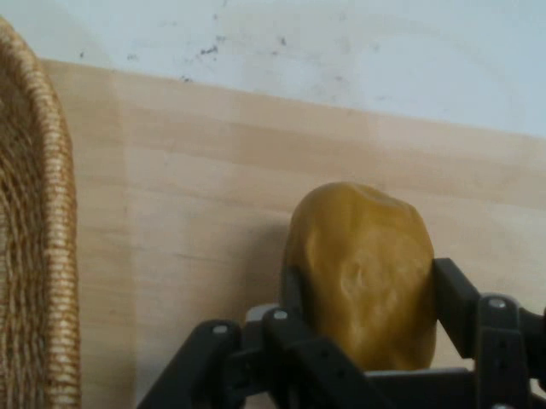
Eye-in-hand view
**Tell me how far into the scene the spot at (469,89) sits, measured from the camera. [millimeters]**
About 331 millimeters from the camera.

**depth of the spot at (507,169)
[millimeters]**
Estimated at 297 millimeters.

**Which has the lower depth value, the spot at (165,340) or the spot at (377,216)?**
The spot at (377,216), by the look of it.

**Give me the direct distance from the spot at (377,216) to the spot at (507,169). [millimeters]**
I'd say 155 millimeters.

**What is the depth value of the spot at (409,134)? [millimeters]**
Looks like 303 millimeters.

